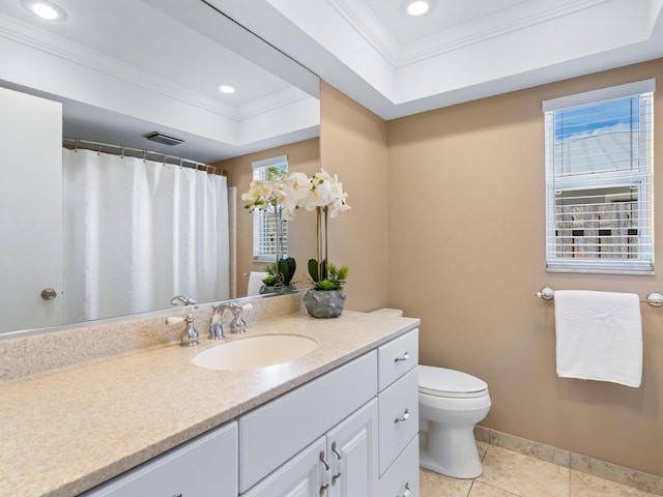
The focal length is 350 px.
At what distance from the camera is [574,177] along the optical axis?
6.46ft

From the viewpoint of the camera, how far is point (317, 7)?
5.18 ft

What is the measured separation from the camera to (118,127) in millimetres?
1171

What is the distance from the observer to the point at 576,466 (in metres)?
1.93

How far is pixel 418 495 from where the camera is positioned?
64.3 inches

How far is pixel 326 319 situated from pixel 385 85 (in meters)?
1.46

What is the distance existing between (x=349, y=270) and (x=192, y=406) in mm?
1494

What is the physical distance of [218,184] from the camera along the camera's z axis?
153cm

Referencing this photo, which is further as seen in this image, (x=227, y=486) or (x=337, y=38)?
(x=337, y=38)

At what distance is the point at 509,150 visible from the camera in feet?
6.92

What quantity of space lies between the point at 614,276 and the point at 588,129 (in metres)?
0.81

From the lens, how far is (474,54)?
2.00 metres

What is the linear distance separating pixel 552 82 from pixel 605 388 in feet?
5.57

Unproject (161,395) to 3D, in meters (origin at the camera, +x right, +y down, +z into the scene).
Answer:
(-0.39, 0.34, 0.81)

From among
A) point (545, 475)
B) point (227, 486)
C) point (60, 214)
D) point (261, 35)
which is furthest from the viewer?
point (545, 475)

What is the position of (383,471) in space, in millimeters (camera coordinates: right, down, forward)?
(201, 856, 1351)

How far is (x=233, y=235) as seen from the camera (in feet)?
5.20

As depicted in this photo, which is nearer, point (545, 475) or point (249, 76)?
point (249, 76)

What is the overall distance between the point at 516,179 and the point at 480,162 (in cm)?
24

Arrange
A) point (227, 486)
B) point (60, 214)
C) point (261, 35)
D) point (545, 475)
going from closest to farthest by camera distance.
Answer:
point (227, 486) → point (60, 214) → point (261, 35) → point (545, 475)

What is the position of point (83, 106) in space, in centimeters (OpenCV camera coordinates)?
(-76, -43, 107)

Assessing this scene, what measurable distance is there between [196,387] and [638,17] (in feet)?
7.68
